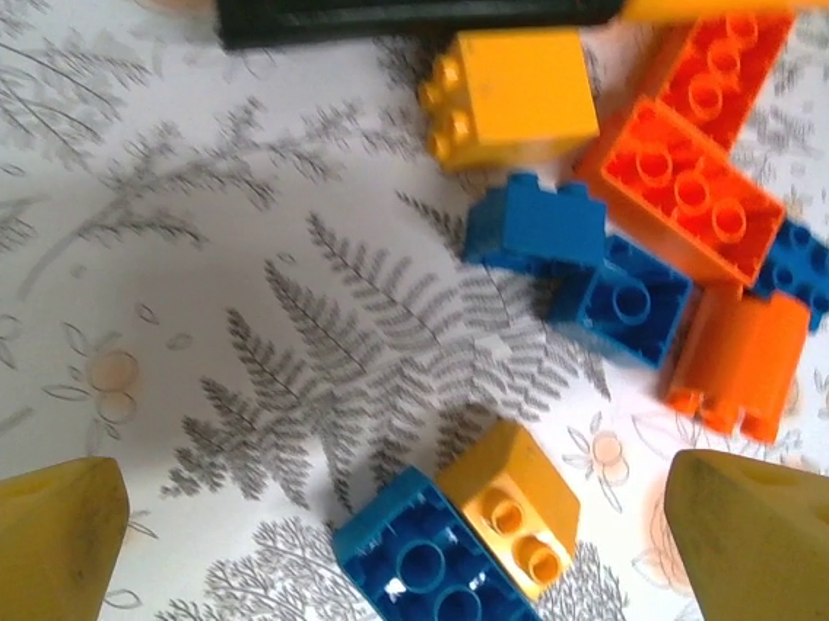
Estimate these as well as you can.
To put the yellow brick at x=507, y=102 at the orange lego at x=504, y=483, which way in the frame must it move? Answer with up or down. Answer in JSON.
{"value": "down"}

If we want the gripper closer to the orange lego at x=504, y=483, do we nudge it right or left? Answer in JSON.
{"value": "right"}

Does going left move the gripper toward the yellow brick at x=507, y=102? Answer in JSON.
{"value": false}

